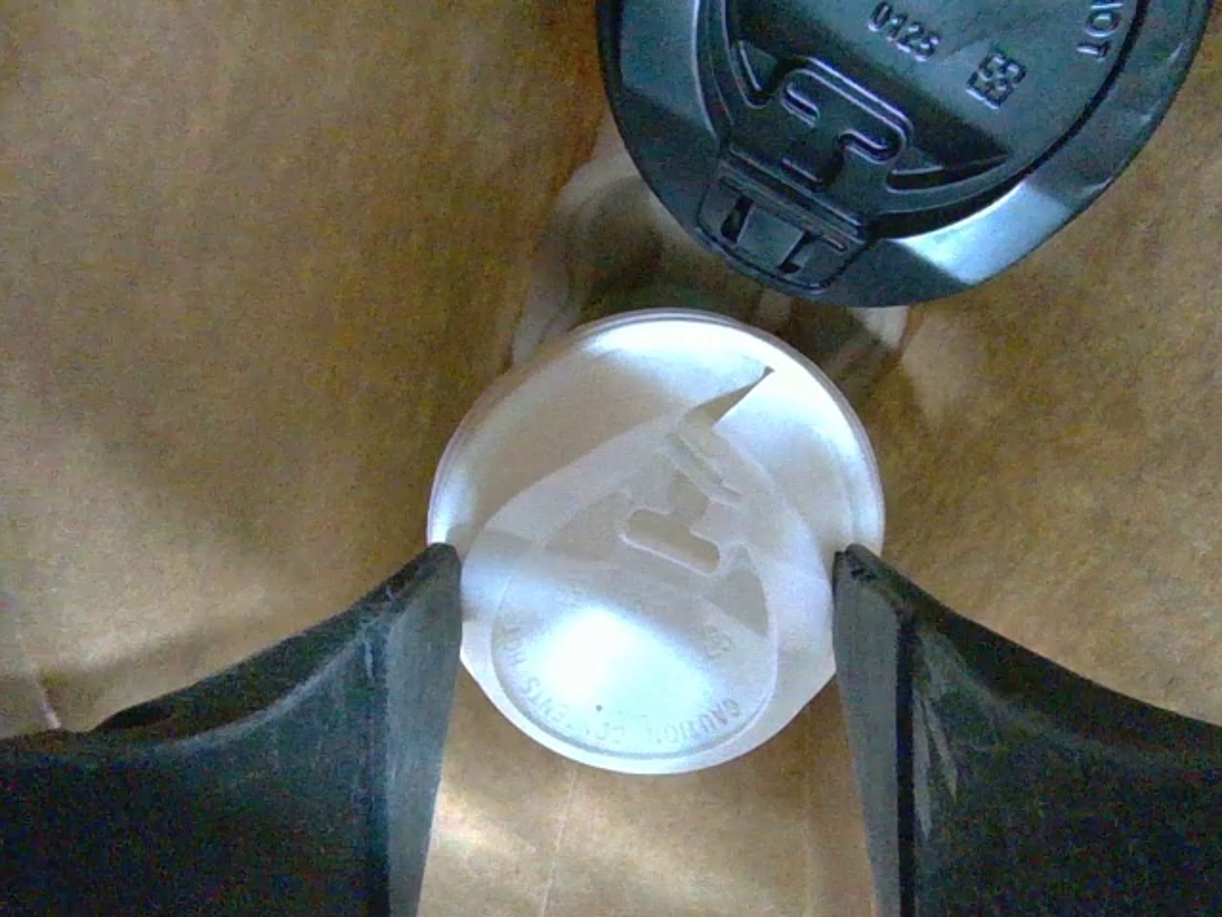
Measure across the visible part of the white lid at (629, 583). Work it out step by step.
Real span ≈ 8.6 cm
Edge pixels: (564, 753), (731, 322)
Span in pixels = √((731 − 564)² + (753 − 322)²) = 462 px
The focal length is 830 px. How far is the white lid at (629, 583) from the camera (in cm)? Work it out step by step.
Distance = focal length × real span / span in pixels = 830 × 8.6 / 462 = 15.5 cm
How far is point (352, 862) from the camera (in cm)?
8.9
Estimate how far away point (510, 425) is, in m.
0.14
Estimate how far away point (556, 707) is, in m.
0.16
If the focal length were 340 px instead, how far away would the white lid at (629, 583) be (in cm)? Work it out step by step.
Distance = focal length × real span / span in pixels = 340 × 8.6 / 462 = 6.3 cm
